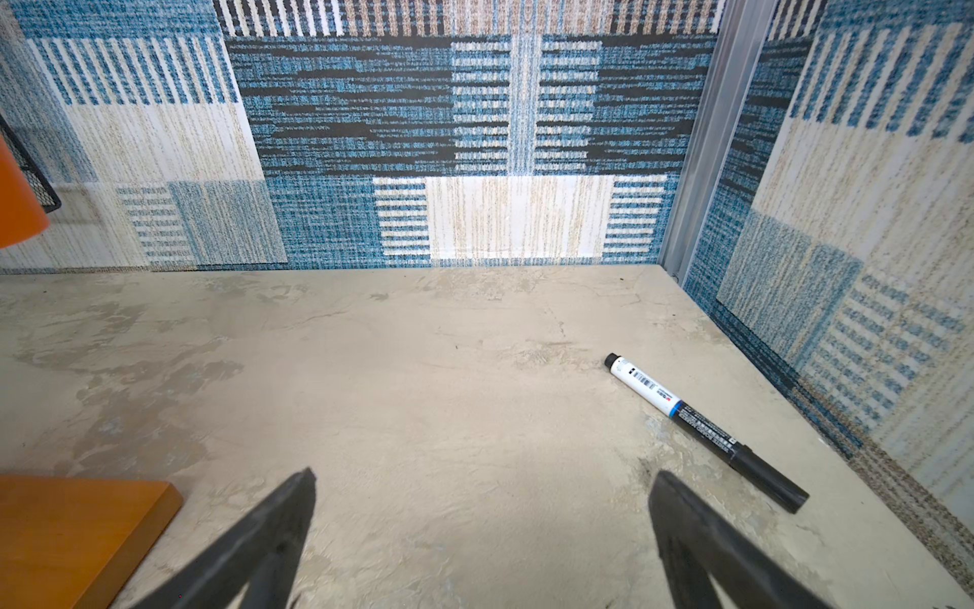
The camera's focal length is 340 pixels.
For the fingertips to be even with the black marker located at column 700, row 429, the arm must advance 11.7 centimetres.
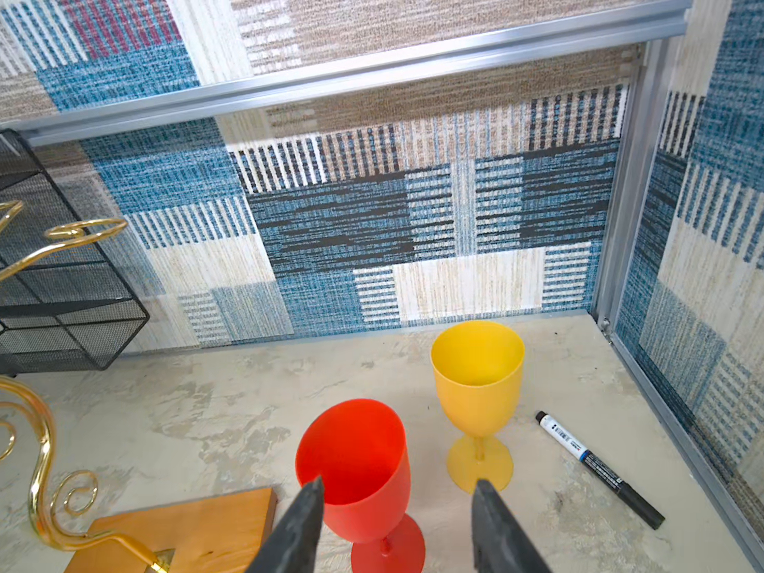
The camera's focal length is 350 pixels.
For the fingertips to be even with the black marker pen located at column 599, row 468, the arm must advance 19.4 centimetres.
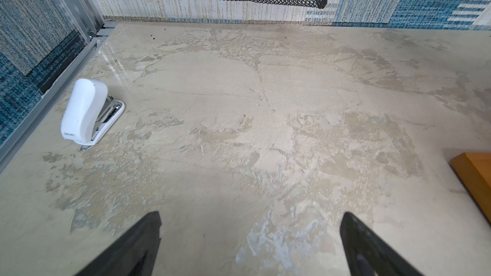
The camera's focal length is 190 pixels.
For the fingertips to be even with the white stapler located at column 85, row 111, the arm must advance 10.3 centimetres.
